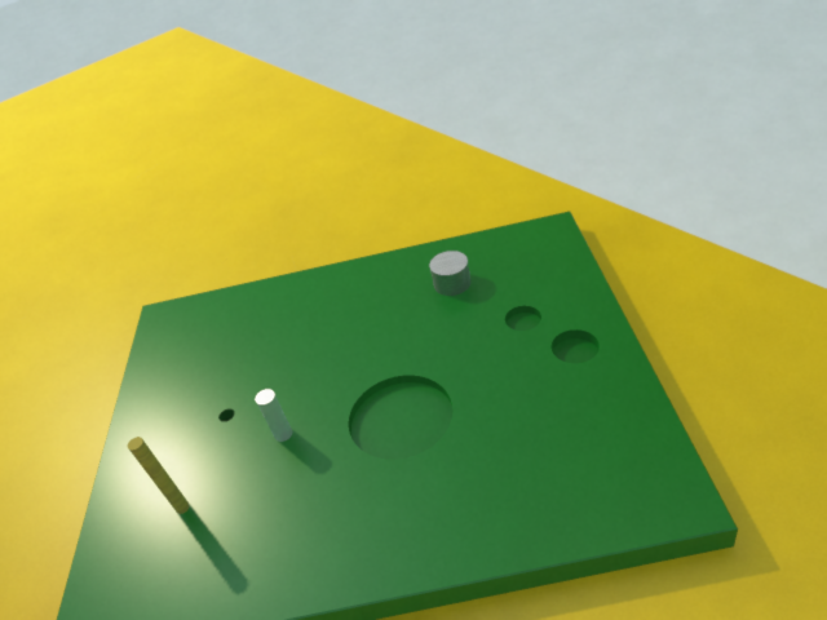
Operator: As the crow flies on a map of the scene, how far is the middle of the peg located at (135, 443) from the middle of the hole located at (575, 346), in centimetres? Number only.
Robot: 16.1
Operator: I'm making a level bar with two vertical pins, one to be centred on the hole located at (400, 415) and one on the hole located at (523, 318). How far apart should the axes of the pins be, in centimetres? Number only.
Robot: 6.9
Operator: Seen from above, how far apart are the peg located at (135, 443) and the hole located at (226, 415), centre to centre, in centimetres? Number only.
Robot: 4.3
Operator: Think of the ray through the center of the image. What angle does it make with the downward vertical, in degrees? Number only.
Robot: 49
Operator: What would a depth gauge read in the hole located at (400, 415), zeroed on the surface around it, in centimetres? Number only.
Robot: 0.4
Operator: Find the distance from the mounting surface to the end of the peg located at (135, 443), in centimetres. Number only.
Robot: 3.9
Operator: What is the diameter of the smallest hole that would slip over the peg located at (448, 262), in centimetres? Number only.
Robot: 1.7
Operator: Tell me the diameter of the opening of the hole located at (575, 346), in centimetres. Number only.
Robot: 1.9
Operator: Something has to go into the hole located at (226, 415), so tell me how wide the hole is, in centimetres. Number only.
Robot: 0.7
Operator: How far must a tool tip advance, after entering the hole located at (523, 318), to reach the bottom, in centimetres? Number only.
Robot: 0.4
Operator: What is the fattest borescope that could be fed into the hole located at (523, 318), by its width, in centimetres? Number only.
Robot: 1.5
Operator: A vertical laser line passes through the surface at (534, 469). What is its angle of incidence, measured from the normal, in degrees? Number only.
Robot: 0
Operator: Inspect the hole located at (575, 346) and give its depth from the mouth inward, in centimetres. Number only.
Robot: 0.5
